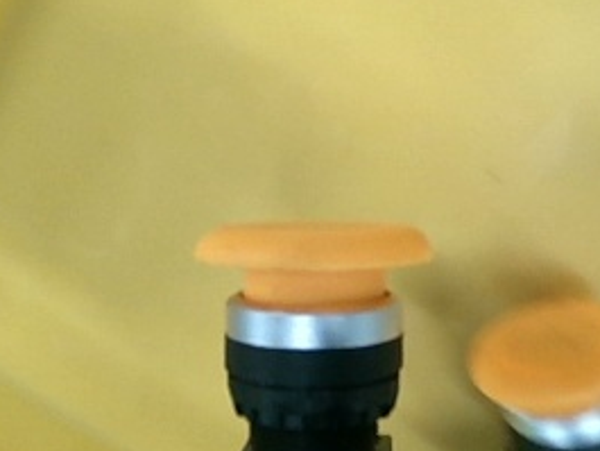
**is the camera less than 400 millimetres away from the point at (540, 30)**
Yes

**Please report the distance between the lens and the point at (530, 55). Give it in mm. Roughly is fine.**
195 millimetres

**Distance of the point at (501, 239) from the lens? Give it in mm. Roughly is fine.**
212 millimetres

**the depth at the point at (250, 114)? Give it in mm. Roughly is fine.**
210 millimetres

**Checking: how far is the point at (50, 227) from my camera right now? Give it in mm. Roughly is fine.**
229 millimetres

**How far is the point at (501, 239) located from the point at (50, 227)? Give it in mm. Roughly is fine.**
114 millimetres

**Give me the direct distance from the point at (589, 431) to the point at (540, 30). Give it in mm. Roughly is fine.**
91 millimetres

